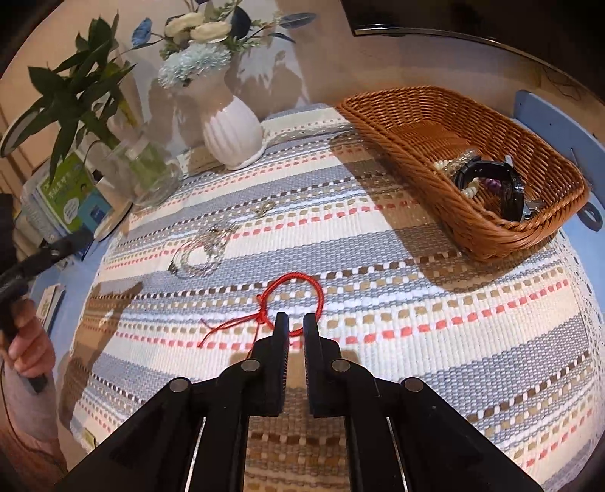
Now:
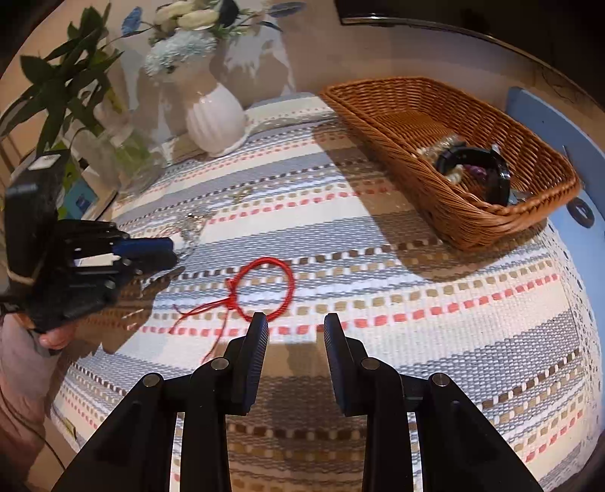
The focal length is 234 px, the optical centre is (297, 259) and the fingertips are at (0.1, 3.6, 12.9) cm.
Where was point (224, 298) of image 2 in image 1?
[254, 313]
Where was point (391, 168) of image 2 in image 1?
[410, 182]
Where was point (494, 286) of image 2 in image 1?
[509, 295]
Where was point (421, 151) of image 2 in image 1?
[439, 165]
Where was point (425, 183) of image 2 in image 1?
[447, 200]
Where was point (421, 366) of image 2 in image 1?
[444, 373]
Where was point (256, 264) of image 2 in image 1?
[284, 279]
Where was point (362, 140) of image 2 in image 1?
[379, 153]
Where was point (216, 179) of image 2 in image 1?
[236, 192]
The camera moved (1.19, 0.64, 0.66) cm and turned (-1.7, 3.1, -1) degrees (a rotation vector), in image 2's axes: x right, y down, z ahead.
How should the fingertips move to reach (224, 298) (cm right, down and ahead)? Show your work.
Match in image 1: (254, 313)
Lens distortion: too large to triangulate
Depth by eye ~ 17.8 cm
Right of the camera ~ -5.8 cm
Down from the camera ~ 3.1 cm
Offset = (right, down, depth) - fingertips = (-5.8, 3.1, 17.8) - (0.1, 3.6, 12.9) = (-5.9, -0.5, 4.9) cm
Between the fingers? no
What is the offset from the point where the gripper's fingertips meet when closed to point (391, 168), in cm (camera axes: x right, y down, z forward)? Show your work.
Match in image 1: (410, 182)
Lens distortion: significant, but it mostly cancels in the depth
Without the rotation = (410, 182) rotated by (1.7, -3.1, 1) degrees = (397, 178)
Disparity in y = 178 - 168 = 10 px
Pixels from centre = 178 - 259 = -81 px
Depth = (focal length * move down - pixels from centre * move ahead) / disparity = (234 * 0.64 - (-81) * 0.66) / 10 = (149.76 - (-53.46)) / 10 = 203.22 / 10 = 20.3 cm
Right of the camera ~ 9.2 cm
Down from the camera ~ -8.9 cm
Offset = (right, down, depth) - fingertips = (9.2, -8.9, 20.3) - (0.1, 3.6, 12.9) = (9.1, -12.5, 7.4) cm
Between the fingers? no
